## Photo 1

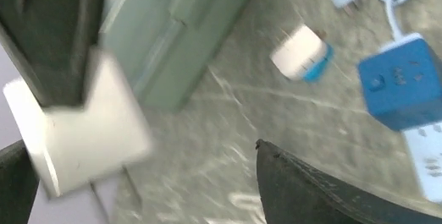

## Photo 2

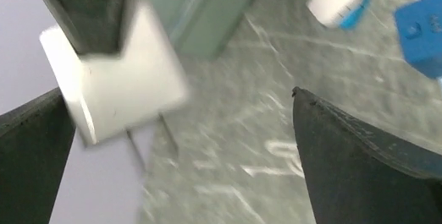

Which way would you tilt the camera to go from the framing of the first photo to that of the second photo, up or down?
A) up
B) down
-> B
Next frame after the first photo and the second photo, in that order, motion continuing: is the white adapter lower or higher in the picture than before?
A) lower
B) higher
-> B
